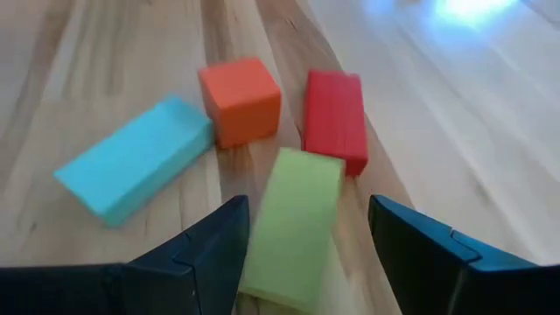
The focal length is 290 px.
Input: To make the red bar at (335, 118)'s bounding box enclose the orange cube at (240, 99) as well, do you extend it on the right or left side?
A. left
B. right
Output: A. left
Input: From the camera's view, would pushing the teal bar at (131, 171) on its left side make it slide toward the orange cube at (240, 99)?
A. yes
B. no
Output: A. yes
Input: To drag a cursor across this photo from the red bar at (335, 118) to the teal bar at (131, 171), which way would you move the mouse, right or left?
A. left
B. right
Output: A. left
